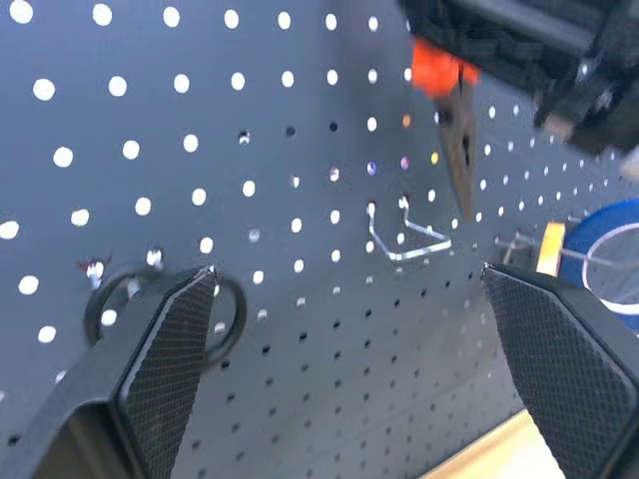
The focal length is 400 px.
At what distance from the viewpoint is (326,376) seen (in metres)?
0.256

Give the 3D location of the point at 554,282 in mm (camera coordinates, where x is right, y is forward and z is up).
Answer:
(49, 82, -9)

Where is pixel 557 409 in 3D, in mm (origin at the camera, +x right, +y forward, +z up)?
(46, 74, -32)

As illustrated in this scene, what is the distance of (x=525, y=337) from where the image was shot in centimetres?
8.6

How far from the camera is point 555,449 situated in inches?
2.97

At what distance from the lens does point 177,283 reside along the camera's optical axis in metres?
0.086

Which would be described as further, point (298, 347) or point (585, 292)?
point (298, 347)

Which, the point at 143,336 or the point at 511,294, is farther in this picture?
the point at 511,294

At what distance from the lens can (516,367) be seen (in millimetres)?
90

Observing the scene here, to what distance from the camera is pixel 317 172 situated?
21.0cm

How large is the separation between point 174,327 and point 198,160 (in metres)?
0.120

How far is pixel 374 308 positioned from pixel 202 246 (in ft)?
0.396

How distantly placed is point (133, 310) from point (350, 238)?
0.165 meters

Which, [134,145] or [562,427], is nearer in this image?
[562,427]

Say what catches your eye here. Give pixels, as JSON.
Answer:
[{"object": "bare wire hook", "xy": [411, 253]}]

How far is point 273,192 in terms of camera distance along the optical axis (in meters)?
0.202

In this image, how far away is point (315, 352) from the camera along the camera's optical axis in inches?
9.62

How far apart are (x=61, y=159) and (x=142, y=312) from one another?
11.6cm
